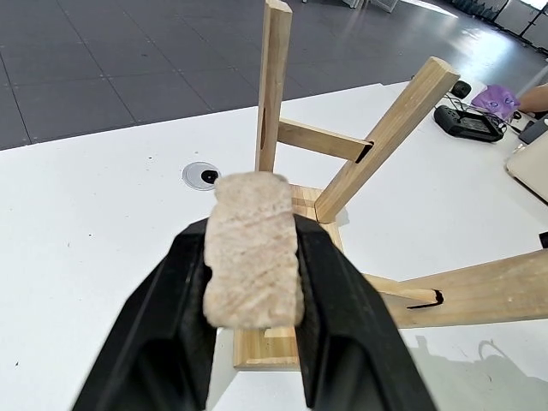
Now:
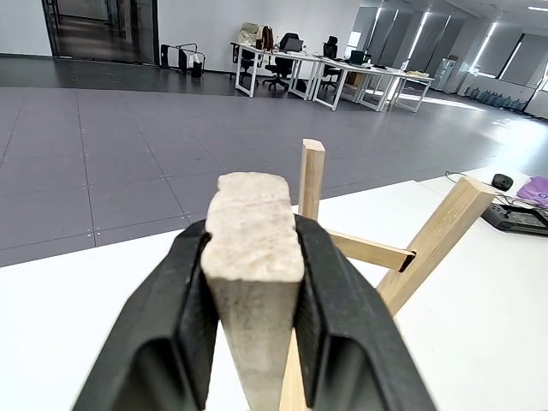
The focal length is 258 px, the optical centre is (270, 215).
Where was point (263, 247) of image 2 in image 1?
moved
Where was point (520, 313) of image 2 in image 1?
[453, 204]
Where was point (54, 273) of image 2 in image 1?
out of view
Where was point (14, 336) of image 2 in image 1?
out of view
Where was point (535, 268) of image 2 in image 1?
[473, 168]
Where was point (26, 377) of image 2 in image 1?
out of view
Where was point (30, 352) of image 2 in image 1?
out of view
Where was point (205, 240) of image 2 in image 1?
on the gripper
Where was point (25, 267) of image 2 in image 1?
out of view
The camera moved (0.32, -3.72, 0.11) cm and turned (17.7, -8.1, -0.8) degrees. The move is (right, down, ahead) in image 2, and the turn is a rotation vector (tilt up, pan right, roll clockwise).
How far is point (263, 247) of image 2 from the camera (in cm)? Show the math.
In image 1: it moved, so can't triangulate
Depth ≈ 6.5 cm
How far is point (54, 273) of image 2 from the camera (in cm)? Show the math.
In image 1: out of view, so can't triangulate
Depth ≈ 34.9 cm
